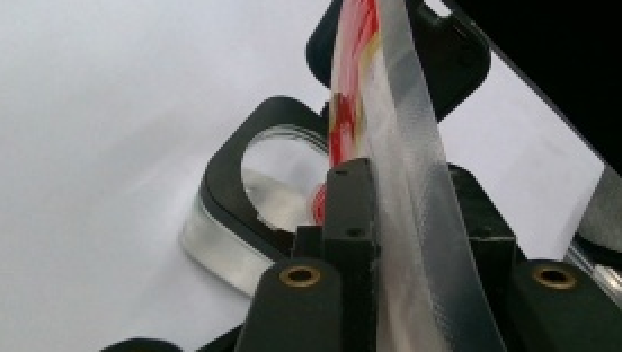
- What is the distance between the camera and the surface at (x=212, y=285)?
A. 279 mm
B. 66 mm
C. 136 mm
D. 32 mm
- A
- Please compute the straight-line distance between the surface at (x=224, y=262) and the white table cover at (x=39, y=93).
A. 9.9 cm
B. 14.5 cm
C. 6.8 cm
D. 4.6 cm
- B
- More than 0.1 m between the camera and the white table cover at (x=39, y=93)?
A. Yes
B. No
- A
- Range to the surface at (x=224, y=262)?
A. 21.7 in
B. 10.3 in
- B
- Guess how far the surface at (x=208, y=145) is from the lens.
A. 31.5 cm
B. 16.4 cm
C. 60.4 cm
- A
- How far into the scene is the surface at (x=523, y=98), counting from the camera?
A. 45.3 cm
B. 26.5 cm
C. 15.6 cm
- A
